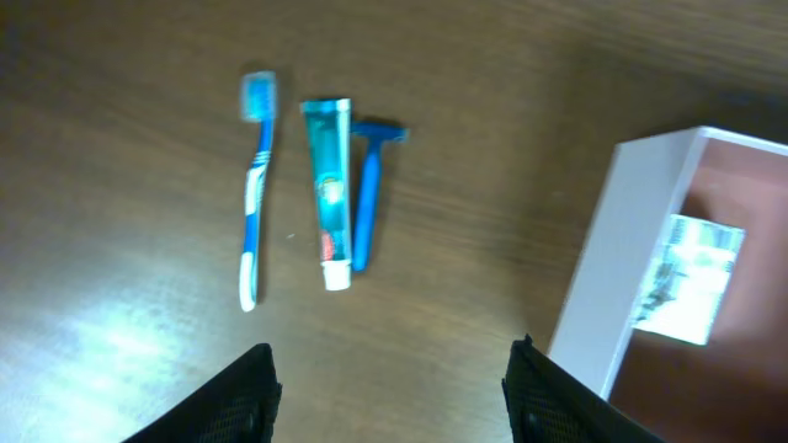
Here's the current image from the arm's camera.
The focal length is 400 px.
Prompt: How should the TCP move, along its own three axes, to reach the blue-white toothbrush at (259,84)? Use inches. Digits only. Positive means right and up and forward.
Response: [-4.1, 1.3, 9.8]

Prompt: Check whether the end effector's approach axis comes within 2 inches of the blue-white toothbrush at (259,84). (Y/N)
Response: N

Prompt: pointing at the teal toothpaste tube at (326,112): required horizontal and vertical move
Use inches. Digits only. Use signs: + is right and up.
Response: [-2.1, 0.5]

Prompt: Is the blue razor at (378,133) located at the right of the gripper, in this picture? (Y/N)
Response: N

